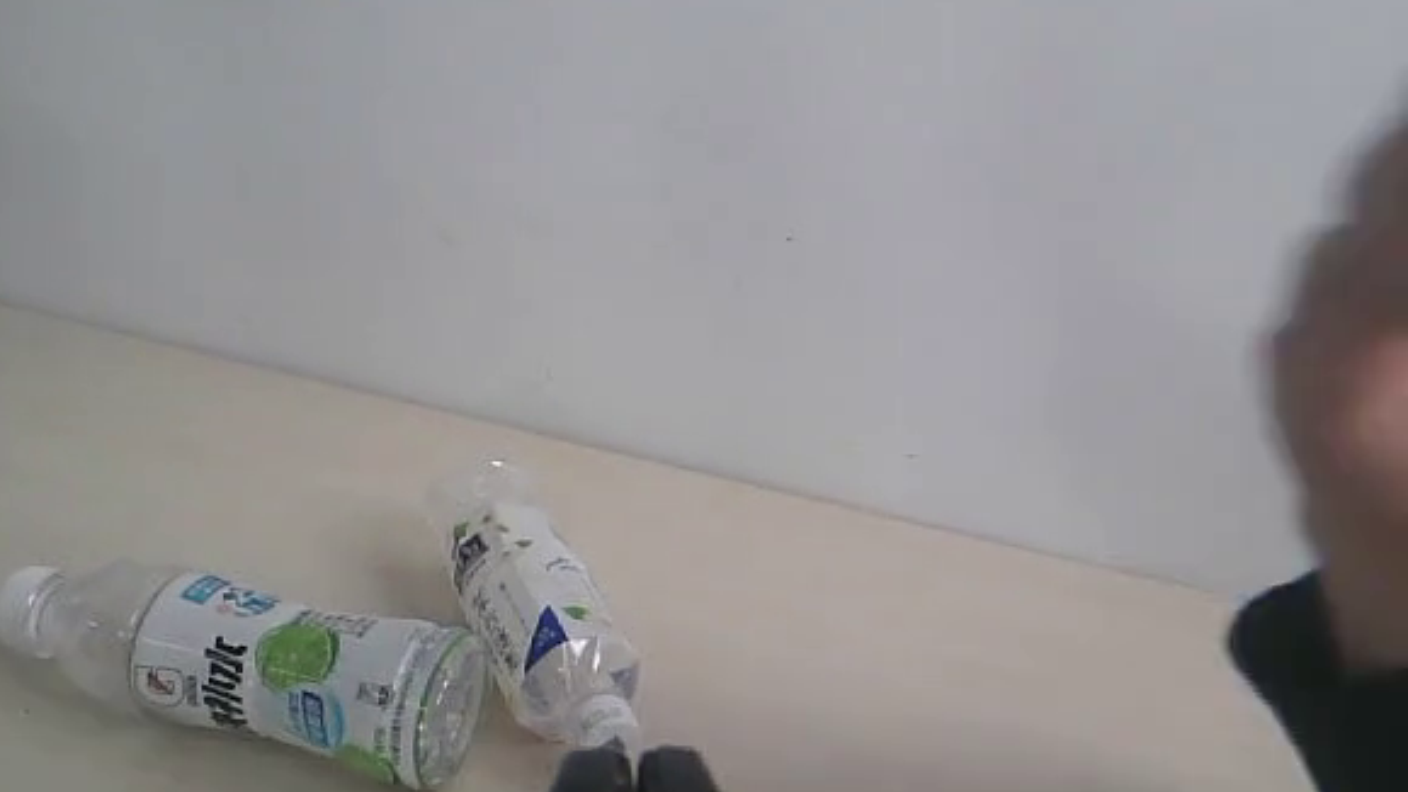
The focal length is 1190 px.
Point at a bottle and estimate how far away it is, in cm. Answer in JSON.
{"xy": [379, 696], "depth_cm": 49.0}
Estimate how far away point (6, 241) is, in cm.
97.8
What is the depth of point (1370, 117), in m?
0.562
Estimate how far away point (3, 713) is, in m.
0.556
